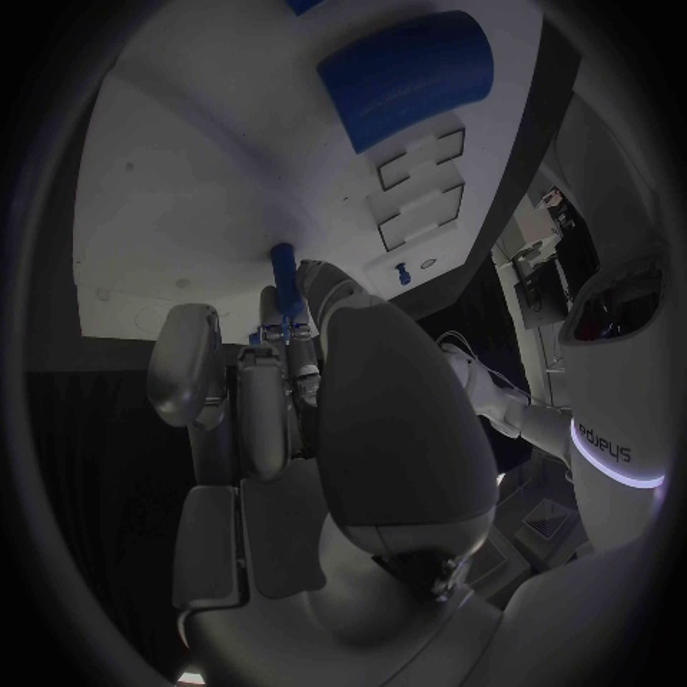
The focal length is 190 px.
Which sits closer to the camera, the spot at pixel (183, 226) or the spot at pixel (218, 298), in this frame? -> The spot at pixel (183, 226).
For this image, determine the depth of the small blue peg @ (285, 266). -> 11.7 centimeters.
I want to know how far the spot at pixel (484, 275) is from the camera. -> 118.8 centimeters.
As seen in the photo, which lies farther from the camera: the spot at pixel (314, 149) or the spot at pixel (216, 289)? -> The spot at pixel (216, 289).
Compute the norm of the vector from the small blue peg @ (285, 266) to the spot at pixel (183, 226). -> 6.4 centimeters.
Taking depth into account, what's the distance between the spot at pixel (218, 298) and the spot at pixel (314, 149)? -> 12.2 centimeters.
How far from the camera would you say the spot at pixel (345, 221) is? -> 13.7 centimeters.
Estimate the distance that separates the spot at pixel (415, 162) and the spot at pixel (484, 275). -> 156.3 centimeters.
